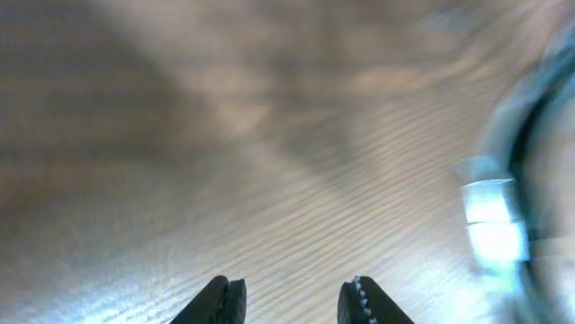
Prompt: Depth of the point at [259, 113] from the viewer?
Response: Around 6.2 inches.

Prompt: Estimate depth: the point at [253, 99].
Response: Around 6.2 inches.

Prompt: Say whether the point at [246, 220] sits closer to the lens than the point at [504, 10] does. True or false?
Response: True.

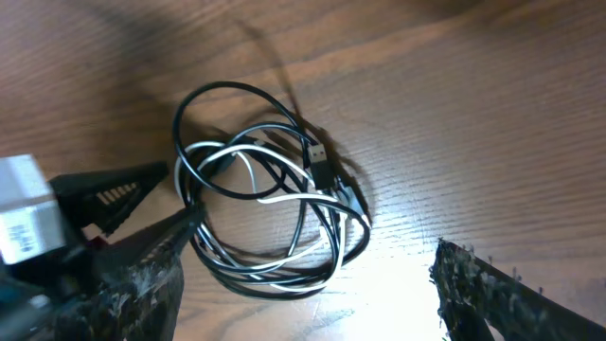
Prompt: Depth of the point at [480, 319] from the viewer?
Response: Around 3.2 inches.

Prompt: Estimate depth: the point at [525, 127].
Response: Around 7.8 inches.

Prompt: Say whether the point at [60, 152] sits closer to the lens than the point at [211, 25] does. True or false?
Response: False.

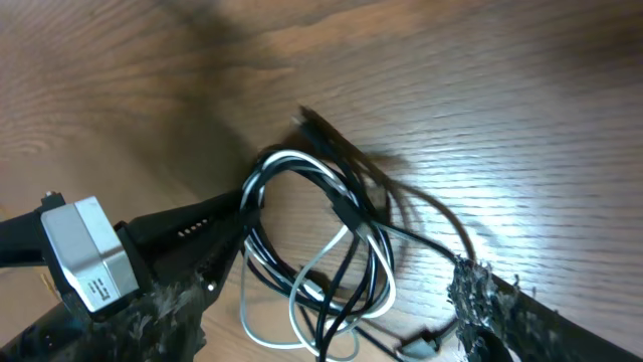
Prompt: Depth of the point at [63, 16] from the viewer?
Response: Around 11.8 inches.

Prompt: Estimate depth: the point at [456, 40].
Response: Around 5.4 inches.

